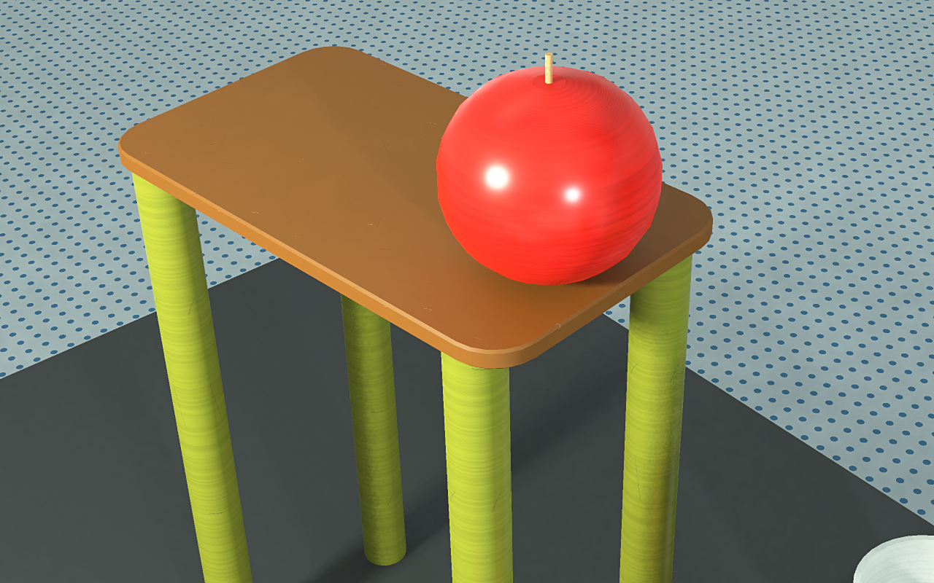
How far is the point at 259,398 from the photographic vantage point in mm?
980

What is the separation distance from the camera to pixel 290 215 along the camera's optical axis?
585mm

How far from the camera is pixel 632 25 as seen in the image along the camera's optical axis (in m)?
3.006

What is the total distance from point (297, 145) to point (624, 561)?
0.768 ft

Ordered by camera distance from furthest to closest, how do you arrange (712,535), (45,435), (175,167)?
(45,435) > (712,535) > (175,167)

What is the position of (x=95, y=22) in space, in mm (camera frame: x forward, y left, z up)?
(3089, 745, 540)

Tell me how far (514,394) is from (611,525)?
0.433ft

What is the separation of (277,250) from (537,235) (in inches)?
4.61

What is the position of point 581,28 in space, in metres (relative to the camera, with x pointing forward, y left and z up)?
(3.000, -0.222, 0.513)

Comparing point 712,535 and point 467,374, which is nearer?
point 467,374

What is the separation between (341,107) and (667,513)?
0.223 metres

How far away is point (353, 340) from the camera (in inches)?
30.24

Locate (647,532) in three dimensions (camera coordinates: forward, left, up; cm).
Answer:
(66.5, -7.8, -10.4)

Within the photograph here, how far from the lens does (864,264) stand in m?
2.301

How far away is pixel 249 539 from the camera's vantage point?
875 millimetres

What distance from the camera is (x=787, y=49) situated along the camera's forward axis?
114.06 inches

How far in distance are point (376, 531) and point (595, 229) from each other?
0.381 metres

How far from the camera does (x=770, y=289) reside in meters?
2.254

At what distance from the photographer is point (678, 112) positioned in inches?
106.59

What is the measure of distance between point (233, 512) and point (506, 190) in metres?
0.305

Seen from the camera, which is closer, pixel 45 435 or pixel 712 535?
pixel 712 535

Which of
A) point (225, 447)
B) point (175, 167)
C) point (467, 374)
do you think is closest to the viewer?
point (467, 374)

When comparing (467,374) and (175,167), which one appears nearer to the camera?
(467,374)
